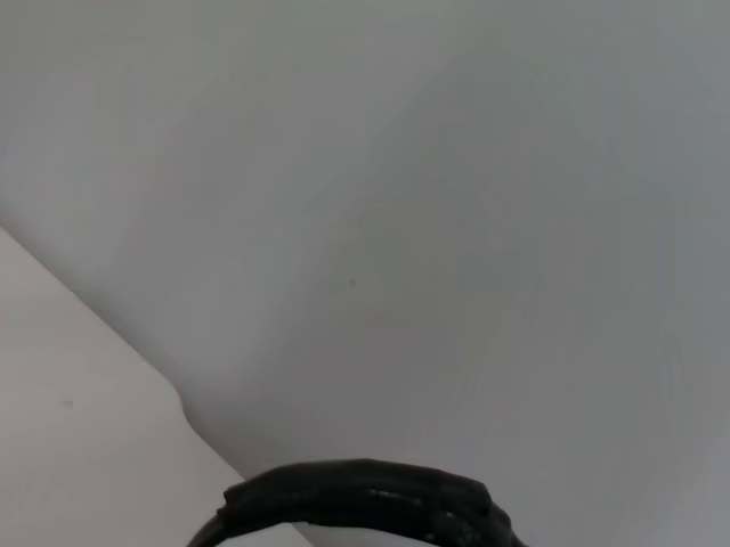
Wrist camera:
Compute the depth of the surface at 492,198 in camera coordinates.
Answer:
Its depth is about 460mm.
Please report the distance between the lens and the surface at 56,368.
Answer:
The surface at 56,368 sits about 509mm away.
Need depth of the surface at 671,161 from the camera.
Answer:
The surface at 671,161 sits about 409mm away.
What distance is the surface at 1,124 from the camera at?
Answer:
Looks like 708mm.
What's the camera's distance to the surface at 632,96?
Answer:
I'd estimate 420mm.
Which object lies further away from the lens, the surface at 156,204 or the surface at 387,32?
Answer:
I think the surface at 156,204.
